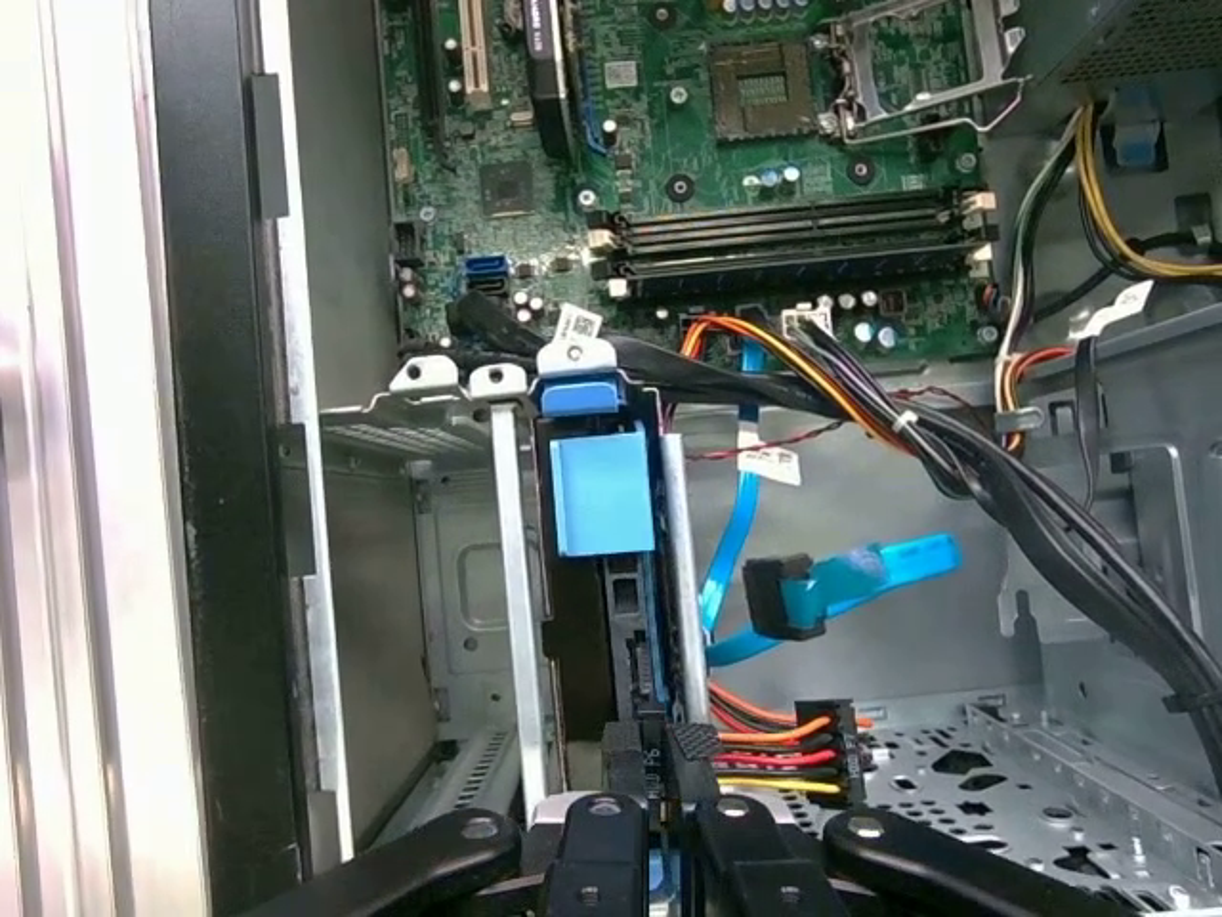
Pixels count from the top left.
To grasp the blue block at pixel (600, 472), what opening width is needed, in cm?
about 2.1 cm
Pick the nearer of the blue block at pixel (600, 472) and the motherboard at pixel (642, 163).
the blue block
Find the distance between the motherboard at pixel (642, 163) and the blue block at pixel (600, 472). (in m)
about 0.195 m
